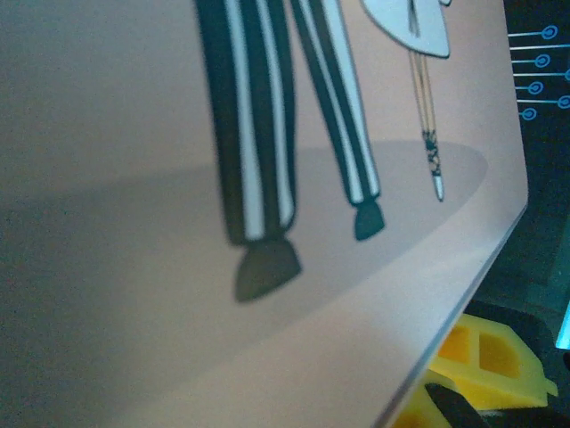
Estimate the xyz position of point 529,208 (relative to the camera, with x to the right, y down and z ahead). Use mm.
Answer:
(379, -8, 531)

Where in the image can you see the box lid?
(267, 312)

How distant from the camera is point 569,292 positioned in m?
0.518

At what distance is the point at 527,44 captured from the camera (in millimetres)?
498

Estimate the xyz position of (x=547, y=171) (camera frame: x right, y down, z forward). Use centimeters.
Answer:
(38.9, -6.2, 50.9)

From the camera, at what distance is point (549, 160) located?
505 mm

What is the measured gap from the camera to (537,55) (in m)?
0.493

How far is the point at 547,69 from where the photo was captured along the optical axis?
489 mm

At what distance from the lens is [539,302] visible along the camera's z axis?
54.3 cm

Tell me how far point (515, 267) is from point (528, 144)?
7.75 inches

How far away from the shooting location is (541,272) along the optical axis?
0.536 m

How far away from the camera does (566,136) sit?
48.8 centimetres
